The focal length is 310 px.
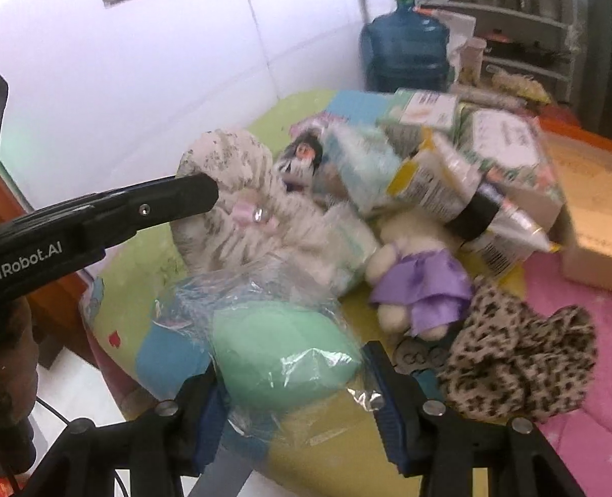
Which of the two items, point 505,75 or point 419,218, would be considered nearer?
point 419,218

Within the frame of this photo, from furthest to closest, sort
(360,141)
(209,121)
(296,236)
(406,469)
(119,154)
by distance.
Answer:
(209,121) → (119,154) → (360,141) → (296,236) → (406,469)

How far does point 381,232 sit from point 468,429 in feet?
0.516

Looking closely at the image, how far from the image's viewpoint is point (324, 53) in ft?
2.144

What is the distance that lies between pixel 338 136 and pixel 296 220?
80mm

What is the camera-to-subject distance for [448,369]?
0.426 feet

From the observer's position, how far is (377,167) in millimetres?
210

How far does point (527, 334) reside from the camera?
0.139 m

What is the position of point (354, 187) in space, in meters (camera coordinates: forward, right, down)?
(0.209, 0.033, -0.042)

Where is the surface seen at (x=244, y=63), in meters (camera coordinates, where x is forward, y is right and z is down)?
(0.443, -0.100, -0.310)

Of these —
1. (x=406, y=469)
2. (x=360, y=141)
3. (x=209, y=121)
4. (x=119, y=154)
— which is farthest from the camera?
(x=209, y=121)

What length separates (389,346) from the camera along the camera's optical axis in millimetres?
177

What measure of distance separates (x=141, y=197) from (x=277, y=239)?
0.266 feet

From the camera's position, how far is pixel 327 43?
654 mm

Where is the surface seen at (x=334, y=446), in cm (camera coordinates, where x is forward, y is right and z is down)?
(14.2, 1.6, 10.6)

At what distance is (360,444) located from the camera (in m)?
0.141

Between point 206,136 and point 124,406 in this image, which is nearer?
point 206,136

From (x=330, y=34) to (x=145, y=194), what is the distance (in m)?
0.762

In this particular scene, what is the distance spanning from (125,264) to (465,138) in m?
0.345

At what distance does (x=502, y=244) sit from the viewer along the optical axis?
16.6 centimetres

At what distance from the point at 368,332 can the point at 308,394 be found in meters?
0.108

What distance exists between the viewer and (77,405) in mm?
969

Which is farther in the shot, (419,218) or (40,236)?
(419,218)
